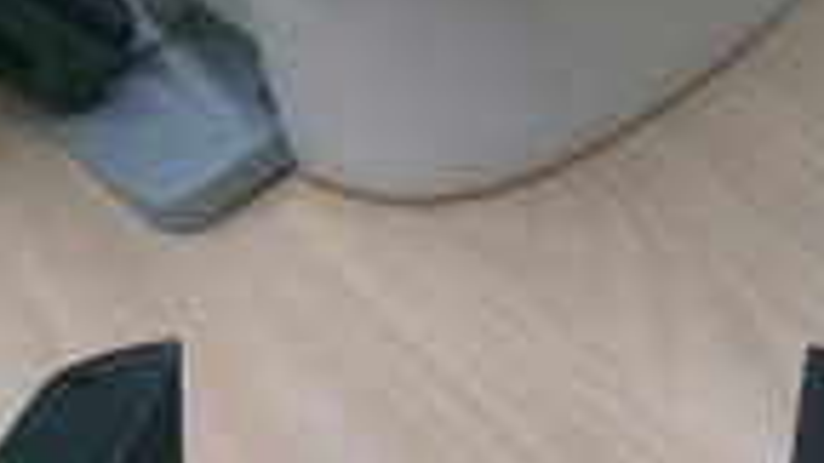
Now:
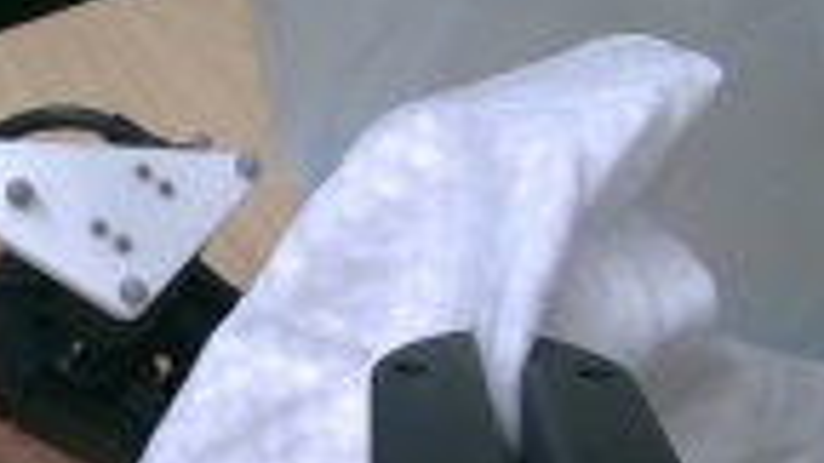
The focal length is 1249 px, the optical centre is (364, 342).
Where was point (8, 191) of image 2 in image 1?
out of view
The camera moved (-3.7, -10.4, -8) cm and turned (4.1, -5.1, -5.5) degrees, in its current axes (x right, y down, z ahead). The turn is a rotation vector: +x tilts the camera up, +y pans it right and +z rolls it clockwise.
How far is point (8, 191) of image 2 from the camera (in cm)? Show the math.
In image 1: out of view, so can't triangulate
Estimated depth ~ 29.6 cm
